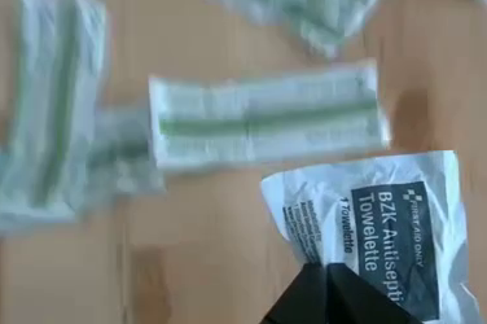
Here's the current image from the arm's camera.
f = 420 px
Width-wise, the green-and-white strips comes in at three centimetres.
Physically, the green-and-white strips are about nine centimetres in length.
From the viewpoint of this photo, the green-and-white strips are sixteen centimetres away.
Measured in 3D, the distance from the small white packet near [378, 240] to the green-and-white strips near [263, 114] is seven centimetres.
